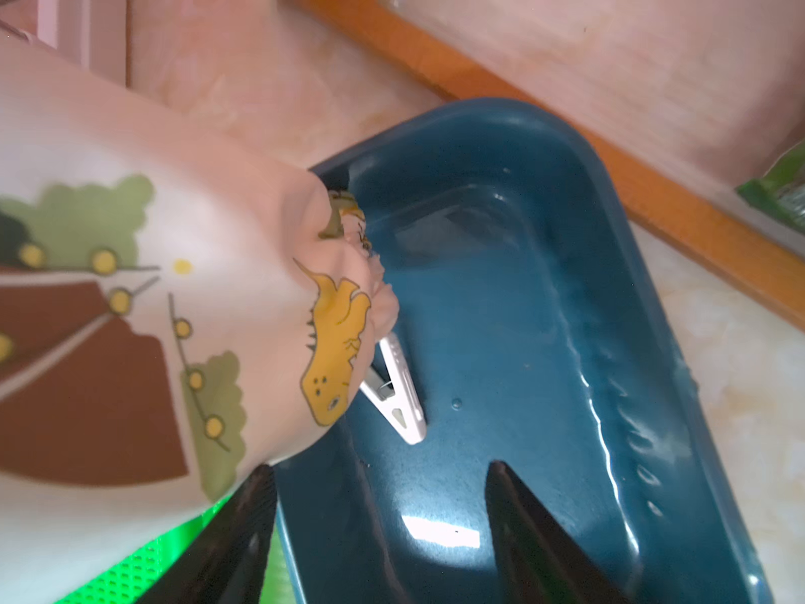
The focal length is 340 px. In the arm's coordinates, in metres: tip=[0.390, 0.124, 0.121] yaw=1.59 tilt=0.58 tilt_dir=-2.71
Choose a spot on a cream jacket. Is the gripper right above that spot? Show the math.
Cream jacket: pixel (206, 208)
Going straight down, the gripper lands at: (423, 398)
Offset right in the picture ≈ -0.031 m
Offset up in the picture ≈ 0.066 m
Picture right, in the arm's axes = (cos(yaw), sin(yaw)) = (cos(1.59), sin(1.59)) = (-0.019, 1.000)
Picture up, in the arm's axes = (-sin(yaw), cos(yaw)) = (-1.000, -0.019)
Move = offset right × picture right + offset up × picture up = -0.031 × (-0.019, 1.000) + 0.066 × (-1.000, -0.019) = (-0.065, -0.032) m
New position = tip + move = (0.390, 0.124) + (-0.065, -0.032) = (0.325, 0.092) m
Length of the move = √((-0.065)² + (-0.032)²) = 0.072 m
Lined up (within 0.02 m)? 0.072 ≥ 0.02, so no
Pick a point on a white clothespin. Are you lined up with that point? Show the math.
White clothespin: pixel (401, 396)
Going straight down, the gripper lands at: (423, 398)
Offset right in the picture ≈ -0.010 m
Offset up in the picture ≈ 0.002 m
Picture right, in the arm's axes = (cos(yaw), sin(yaw)) = (cos(1.59), sin(1.59)) = (-0.019, 1.000)
Picture up, in the arm's axes = (-sin(yaw), cos(yaw)) = (-1.000, -0.019)
Move = offset right × picture right + offset up × picture up = -0.010 × (-0.019, 1.000) + 0.002 × (-1.000, -0.019) = (-0.002, -0.010) m
New position = tip + move = (0.390, 0.124) + (-0.002, -0.010) = (0.388, 0.114) m
Length of the move = √((-0.002)² + (-0.010)²) = 0.010 m
Lined up (within 0.02 m)? 0.010 < 0.02, so yes
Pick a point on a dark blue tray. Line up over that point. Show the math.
Dark blue tray: pixel (623, 293)
Going straight down, the gripper lands at: (423, 398)
Offset right in the picture ≈ 0.082 m
Offset up in the picture ≈ 0.052 m
Picture right, in the arm's axes = (cos(yaw), sin(yaw)) = (cos(1.59), sin(1.59)) = (-0.019, 1.000)
Picture up, in the arm's axes = (-sin(yaw), cos(yaw)) = (-1.000, -0.019)
Move = offset right × picture right + offset up × picture up = 0.082 × (-0.019, 1.000) + 0.052 × (-1.000, -0.019) = (-0.054, 0.081) m
New position = tip + move = (0.390, 0.124) + (-0.054, 0.081) = (0.336, 0.205) m
Length of the move = √((-0.054)² + 0.081²) = 0.097 m
Lined up already (within 0.02 m)? 0.097 ≥ 0.02, so no
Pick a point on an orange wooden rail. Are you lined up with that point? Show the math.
Orange wooden rail: pixel (675, 208)
Going straight down, the gripper lands at: (423, 398)
Offset right in the picture ≈ 0.117 m
Offset up in the picture ≈ 0.090 m
Picture right, in the arm's axes = (cos(yaw), sin(yaw)) = (cos(1.59), sin(1.59)) = (-0.019, 1.000)
Picture up, in the arm's axes = (-sin(yaw), cos(yaw)) = (-1.000, -0.019)
Move = offset right × picture right + offset up × picture up = 0.117 × (-0.019, 1.000) + 0.090 × (-1.000, -0.019) = (-0.092, 0.115) m
New position = tip + move = (0.390, 0.124) + (-0.092, 0.115) = (0.298, 0.239) m
Length of the move = √((-0.092)² + 0.115²) = 0.147 m
Lined up (within 0.02 m)? 0.147 ≥ 0.02, so no
